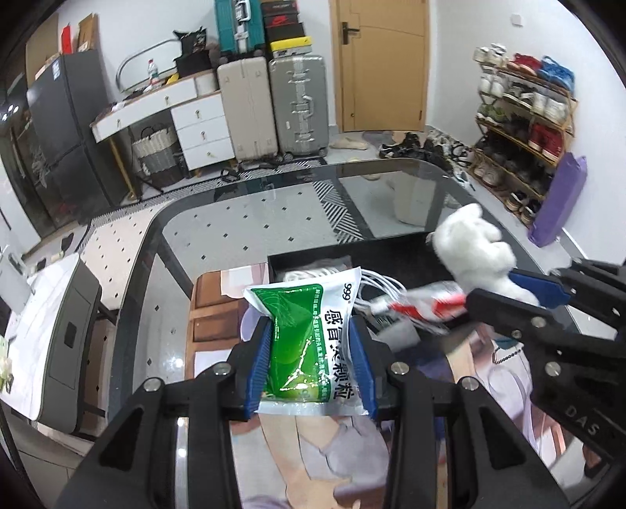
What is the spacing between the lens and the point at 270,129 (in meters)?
1.375

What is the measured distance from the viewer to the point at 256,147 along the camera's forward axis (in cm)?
144.5

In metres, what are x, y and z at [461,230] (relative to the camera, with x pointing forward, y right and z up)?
(0.108, 0.079, 0.015)

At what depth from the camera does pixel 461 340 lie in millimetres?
183

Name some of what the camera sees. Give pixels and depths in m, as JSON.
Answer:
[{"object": "black box", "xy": [395, 258], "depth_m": 0.255}]

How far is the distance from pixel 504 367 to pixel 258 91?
1.597 meters

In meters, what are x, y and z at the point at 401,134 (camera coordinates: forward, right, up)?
(1.893, 0.831, 1.164)

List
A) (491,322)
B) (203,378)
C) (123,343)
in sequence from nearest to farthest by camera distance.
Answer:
(203,378) < (491,322) < (123,343)

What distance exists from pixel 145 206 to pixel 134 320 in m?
1.472

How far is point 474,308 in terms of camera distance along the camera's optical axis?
10.8cm

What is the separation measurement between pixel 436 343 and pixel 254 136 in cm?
157.0

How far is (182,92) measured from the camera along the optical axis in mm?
1030

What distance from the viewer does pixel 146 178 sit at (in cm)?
151.1

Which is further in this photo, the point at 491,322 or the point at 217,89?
the point at 217,89

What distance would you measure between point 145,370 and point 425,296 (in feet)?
1.053

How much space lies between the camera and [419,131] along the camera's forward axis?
198.0 cm

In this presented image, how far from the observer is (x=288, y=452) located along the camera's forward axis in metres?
0.162
